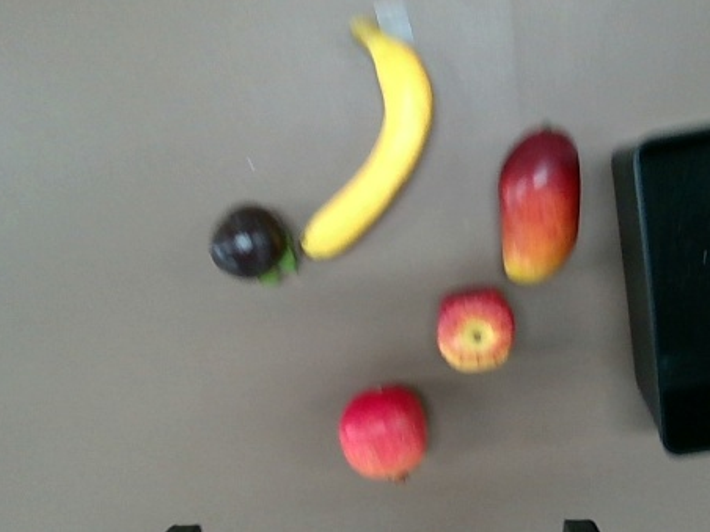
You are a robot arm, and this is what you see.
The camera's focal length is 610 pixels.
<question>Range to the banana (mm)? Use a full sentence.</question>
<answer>From where the picture was taken, the banana is about 482 mm away.</answer>
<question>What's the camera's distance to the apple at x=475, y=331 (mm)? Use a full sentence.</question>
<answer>In camera coordinates, the apple at x=475, y=331 has a depth of 480 mm.</answer>
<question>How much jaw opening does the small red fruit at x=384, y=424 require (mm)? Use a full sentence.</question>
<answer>Measured across, the small red fruit at x=384, y=424 comes to 73 mm.</answer>
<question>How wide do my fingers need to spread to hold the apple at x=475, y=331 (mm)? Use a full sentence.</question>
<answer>The apple at x=475, y=331 is roughly 61 mm across.</answer>
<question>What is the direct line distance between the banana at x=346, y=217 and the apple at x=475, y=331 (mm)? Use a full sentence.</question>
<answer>The 3D distance between the banana at x=346, y=217 and the apple at x=475, y=331 comes to 136 mm.</answer>
